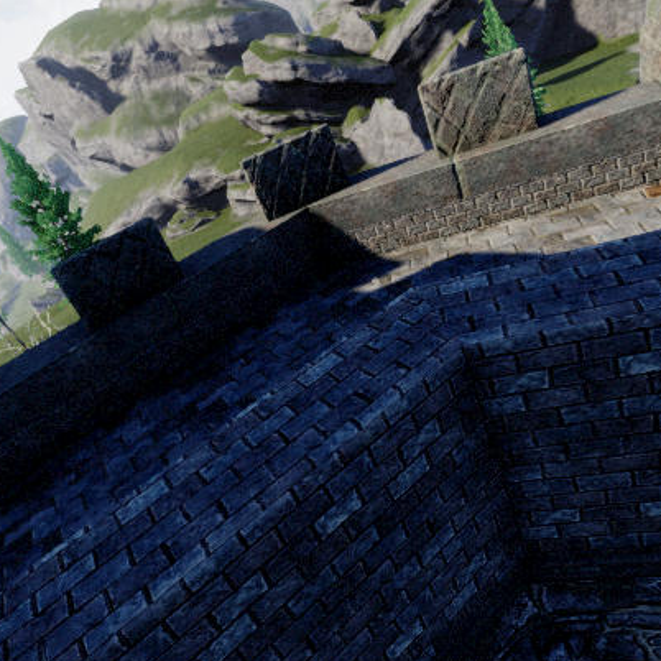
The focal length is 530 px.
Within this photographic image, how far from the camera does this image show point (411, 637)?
433 centimetres

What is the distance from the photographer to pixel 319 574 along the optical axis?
3590mm

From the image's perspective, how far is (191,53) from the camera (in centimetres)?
7387

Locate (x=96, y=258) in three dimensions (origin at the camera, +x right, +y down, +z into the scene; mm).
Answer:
(-2889, -899, 6332)

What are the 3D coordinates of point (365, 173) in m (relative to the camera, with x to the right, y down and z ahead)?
(0.53, -2.45, 7.95)

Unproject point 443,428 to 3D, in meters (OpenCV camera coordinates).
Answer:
(0.80, 0.69, 3.89)

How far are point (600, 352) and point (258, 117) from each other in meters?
59.7

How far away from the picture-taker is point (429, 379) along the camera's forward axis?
3.68m

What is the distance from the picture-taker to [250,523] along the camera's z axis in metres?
3.18

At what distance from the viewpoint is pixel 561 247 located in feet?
20.7

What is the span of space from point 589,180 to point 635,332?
13.4ft

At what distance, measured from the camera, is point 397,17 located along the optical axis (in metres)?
56.6

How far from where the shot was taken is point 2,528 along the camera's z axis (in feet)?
18.7

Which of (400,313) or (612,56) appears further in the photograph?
(612,56)

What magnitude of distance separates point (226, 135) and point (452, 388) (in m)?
65.8

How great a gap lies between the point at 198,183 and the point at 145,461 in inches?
2372

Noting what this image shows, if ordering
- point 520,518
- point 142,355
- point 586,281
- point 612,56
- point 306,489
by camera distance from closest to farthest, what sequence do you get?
1. point 306,489
2. point 586,281
3. point 520,518
4. point 142,355
5. point 612,56

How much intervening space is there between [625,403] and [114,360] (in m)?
5.55

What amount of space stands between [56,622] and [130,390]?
4.03m

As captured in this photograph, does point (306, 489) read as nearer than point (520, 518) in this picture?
Yes

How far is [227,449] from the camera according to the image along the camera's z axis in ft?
12.3

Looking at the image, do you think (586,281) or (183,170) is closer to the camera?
(586,281)

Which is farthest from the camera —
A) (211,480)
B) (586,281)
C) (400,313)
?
(400,313)
